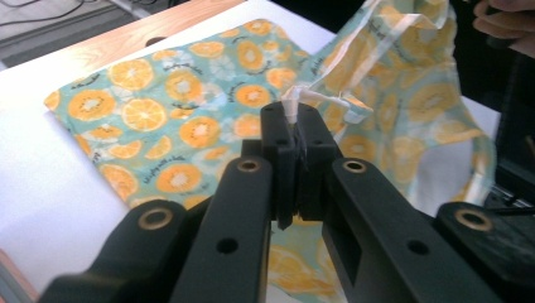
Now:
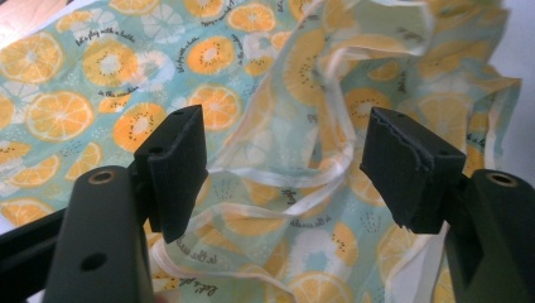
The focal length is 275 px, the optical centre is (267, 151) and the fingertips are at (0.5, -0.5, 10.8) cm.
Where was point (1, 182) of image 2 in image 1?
[103, 151]
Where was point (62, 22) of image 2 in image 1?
[156, 54]
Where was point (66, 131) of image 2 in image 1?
[147, 126]
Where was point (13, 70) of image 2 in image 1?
[118, 79]
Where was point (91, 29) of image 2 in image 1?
[175, 62]
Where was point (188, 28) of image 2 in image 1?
[238, 74]
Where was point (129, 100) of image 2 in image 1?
[192, 113]
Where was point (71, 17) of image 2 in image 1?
[162, 52]
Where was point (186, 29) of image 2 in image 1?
[236, 74]
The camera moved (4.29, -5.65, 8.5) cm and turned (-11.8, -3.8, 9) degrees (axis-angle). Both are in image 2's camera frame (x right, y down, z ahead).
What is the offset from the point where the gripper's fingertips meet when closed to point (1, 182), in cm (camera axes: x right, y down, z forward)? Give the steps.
In image 1: (103, 151)
Lens distortion: small
With the camera's turn undone = (103, 151) rotated by (11.8, 3.8, -9) degrees = (123, 119)
Disparity in x = 123 - 1 = 122 px
Pixels from centre = 123 - 267 = -144 px
Depth = (focal length * move right - pixels from centre * move ahead) / disparity = (275 * 4.29 - (-144) * 8.5) / 122 = (1179.75 - (-1224)) / 122 = 2403.75 / 122 = 19.7 cm
Right of the camera = (x - centre x) * depth / focal length = (1 - 267) * 19.7 / 275 = -19.1 cm
Down from the camera = (y - centre y) * depth / focal length = (182 - 151) * 19.7 / 275 = 2.2 cm
From the fingertips = (right, down, depth) - fingertips = (-19.1, 2.2, 19.7) - (0.5, -0.5, 10.8) = (-19.6, 2.7, 8.9) cm
Would closing now pinch that exact spot? no
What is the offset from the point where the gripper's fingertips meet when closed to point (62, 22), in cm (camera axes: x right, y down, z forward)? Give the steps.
In image 1: (156, 54)
Lens distortion: small
With the camera's turn undone = (156, 54) rotated by (11.8, 3.8, -9) degrees = (148, 8)
Disparity in x = 148 - 62 = 86 px
Pixels from centre = 148 - 267 = -119 px
Depth = (focal length * move right - pixels from centre * move ahead) / disparity = (275 * 4.29 - (-119) * 8.5) / 86 = (1179.75 - (-1011.5)) / 86 = 2191.25 / 86 = 25.5 cm
Right of the camera ≈ -19.3 cm
Down from the camera ≈ -12.2 cm
From the fingertips = (right, down, depth) - fingertips = (-19.3, -12.2, 25.5) - (0.5, -0.5, 10.8) = (-19.8, -11.7, 14.7) cm
Would closing now pinch that exact spot? no
